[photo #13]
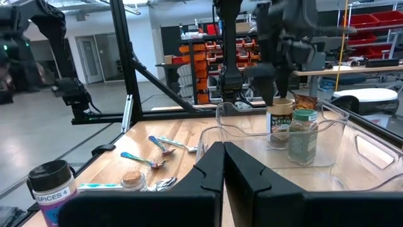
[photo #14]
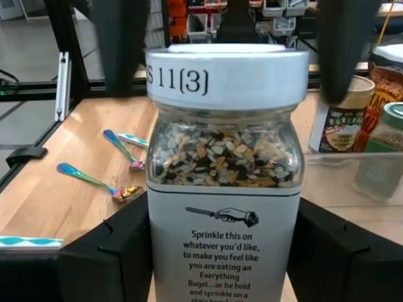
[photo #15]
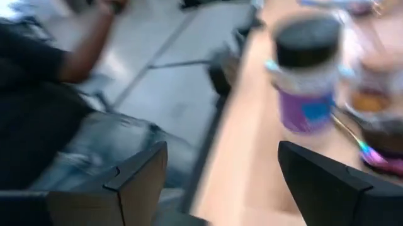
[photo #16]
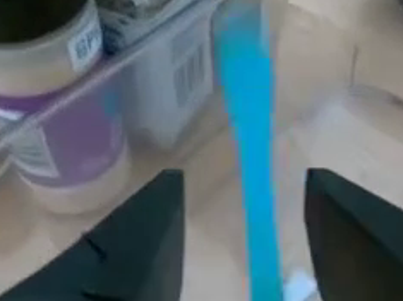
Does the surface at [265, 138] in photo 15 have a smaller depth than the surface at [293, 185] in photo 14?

No.

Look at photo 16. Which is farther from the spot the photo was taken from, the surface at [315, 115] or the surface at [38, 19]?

The surface at [315, 115].

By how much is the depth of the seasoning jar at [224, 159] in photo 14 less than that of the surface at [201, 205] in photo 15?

12.4 cm.

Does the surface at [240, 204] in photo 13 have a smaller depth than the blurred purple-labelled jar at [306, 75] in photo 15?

Yes.

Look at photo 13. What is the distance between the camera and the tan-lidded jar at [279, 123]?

Around 46.4 cm.

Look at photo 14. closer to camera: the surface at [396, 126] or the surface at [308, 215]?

The surface at [308, 215].

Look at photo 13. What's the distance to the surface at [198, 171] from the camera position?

Around 7.1 cm.

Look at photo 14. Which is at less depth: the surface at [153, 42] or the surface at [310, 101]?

The surface at [310, 101].

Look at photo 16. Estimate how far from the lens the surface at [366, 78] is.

Around 27.9 cm.

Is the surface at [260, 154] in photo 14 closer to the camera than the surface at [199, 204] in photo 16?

Yes.

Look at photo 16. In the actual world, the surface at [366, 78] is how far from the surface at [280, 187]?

Around 8.2 cm.

